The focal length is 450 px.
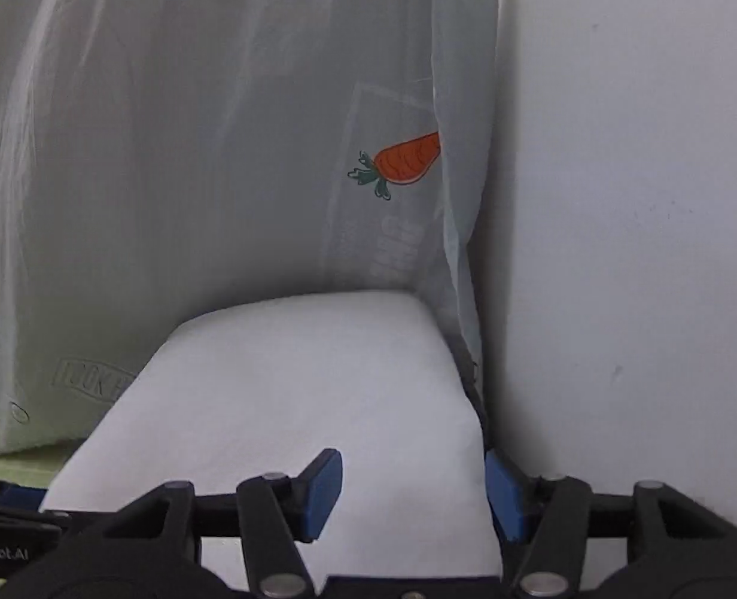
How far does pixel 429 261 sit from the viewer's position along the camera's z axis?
0.309 m

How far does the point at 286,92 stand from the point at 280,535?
26.5cm

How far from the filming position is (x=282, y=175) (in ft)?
0.942

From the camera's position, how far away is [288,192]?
292 millimetres

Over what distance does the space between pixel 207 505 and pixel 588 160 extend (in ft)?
0.612

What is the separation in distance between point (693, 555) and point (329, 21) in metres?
0.303

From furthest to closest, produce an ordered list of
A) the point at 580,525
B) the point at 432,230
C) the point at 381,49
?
1. the point at 432,230
2. the point at 381,49
3. the point at 580,525

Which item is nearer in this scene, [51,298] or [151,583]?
[151,583]

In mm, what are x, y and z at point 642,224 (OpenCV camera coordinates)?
(99, -31, 142)

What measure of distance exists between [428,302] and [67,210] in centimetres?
28.5

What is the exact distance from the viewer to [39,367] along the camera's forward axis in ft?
1.084

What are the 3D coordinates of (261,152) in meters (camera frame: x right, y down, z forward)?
(-0.072, -0.098, 0.280)

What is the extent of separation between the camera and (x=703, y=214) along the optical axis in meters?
0.110

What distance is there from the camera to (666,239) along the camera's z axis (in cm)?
13.0

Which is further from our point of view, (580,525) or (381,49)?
(381,49)

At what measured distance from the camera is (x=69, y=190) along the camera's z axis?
0.274 m

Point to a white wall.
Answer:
(696, 231)

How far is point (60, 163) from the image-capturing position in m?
0.260
